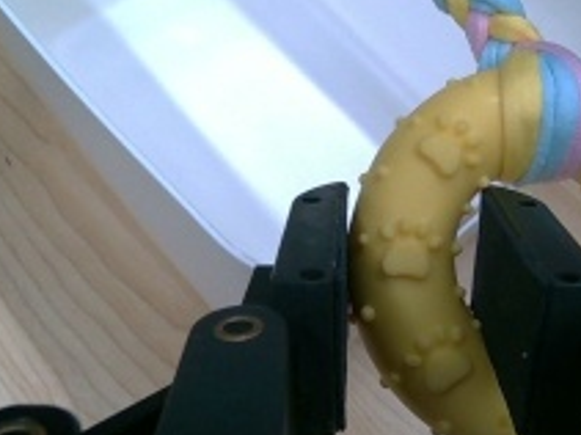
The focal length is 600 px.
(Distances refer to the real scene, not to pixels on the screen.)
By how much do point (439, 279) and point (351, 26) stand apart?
298 millimetres

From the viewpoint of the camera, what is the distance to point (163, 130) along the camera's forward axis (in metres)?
0.333

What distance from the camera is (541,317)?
0.236 ft

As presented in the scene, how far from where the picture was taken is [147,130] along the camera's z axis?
33.2 cm

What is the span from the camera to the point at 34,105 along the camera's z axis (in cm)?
34.1

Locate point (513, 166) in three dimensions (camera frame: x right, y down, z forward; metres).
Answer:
(0.035, -0.008, 0.089)

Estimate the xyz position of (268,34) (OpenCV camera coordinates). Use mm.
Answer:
(-12, -110, 362)

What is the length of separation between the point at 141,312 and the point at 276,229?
7.6 cm

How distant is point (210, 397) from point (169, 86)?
0.302 m

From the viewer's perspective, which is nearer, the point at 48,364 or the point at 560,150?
the point at 560,150

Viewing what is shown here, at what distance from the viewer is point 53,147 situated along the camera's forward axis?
0.332 metres

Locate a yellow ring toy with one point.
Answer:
[408,254]

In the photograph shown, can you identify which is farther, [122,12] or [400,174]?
[122,12]

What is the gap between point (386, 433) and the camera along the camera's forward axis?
274mm

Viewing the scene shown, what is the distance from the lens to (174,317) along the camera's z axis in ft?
0.966

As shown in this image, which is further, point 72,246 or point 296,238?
point 72,246

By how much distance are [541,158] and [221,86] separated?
0.912ft

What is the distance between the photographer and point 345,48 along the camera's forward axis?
35.8cm
